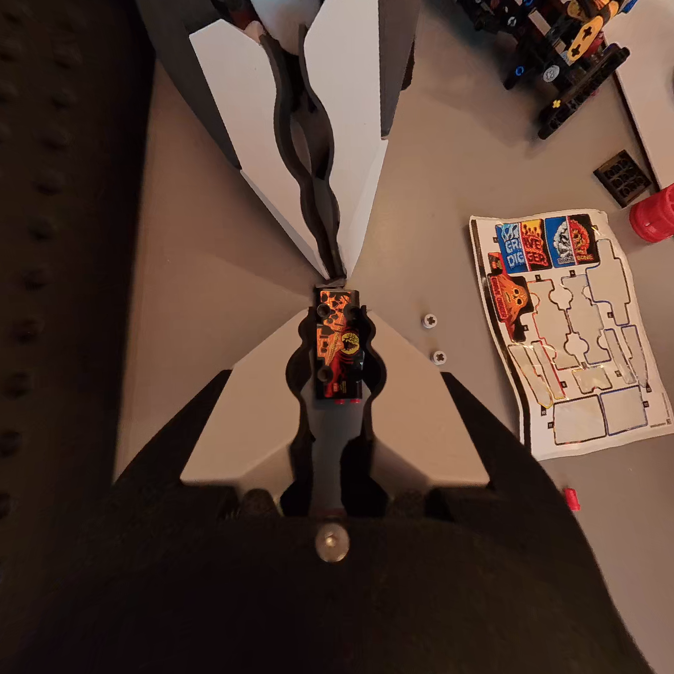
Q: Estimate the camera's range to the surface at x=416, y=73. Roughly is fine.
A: Estimated at 8 inches.
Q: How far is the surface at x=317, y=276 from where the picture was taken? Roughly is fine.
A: Looks like 6 inches.
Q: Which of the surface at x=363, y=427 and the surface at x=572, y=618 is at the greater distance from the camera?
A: I think the surface at x=363, y=427.
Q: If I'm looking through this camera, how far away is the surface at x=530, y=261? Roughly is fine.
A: Depth: 7 inches.
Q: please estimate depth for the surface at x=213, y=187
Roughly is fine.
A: It's 6 inches away.
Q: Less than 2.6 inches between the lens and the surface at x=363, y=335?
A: No.
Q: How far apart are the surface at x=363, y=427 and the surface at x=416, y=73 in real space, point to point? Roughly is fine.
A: I'd say 9 inches.
